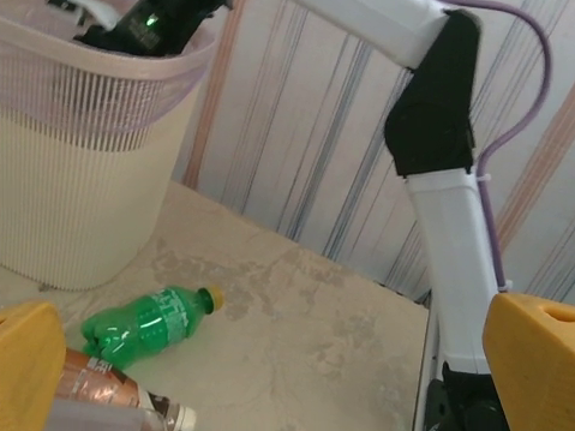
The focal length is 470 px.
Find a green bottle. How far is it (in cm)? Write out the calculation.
Position in the image: (121, 335)
Edges: (142, 296), (165, 348)
Apparent size = sqrt((165 - 142)**2 + (348 - 296)**2) = 57 px
Real size ~ 5.7 cm
Distance = focal length * real size / apparent size = 470 * 5.7 / 57 = 47.0 cm
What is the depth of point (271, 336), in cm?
57.5
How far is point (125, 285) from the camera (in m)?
0.582
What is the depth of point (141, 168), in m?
0.495
